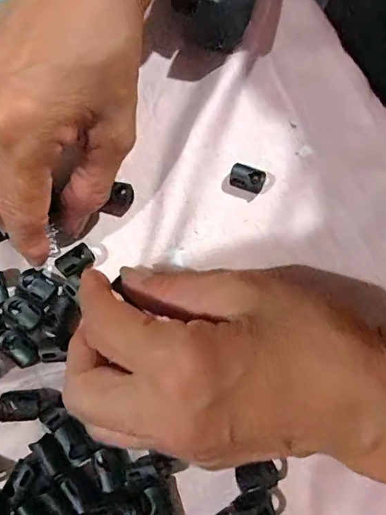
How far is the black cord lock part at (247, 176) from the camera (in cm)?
25.8
